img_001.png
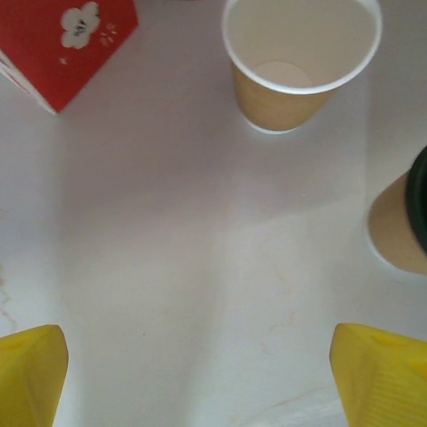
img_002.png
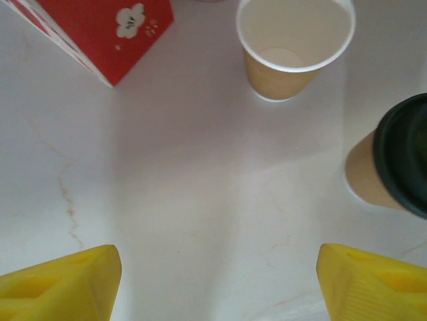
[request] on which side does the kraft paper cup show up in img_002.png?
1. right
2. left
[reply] 1.
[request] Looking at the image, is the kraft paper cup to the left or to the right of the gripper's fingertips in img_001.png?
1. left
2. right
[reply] 2.
